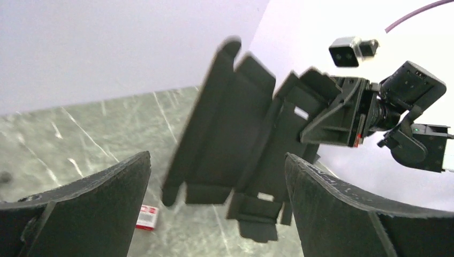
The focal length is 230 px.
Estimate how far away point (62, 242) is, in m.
0.070
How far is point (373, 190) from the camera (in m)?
0.704
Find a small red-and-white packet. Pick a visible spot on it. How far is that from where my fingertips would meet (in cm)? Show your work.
Where the fingertips would meet: at (216, 157), depth ≈ 14.9 cm
Small red-and-white packet: at (145, 224), depth ≈ 39.1 cm
Ahead = object depth - fingertip depth = 39.1 - 14.9 = 24.2 cm
Right of the fingertips ≈ -13.1 cm
Down from the fingertips ≈ 14.3 cm
Total distance = √(ahead² + right² + down²) = √(24.2² + (-13.1)² + 14.3²) = 31.0 cm
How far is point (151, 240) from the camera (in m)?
0.388
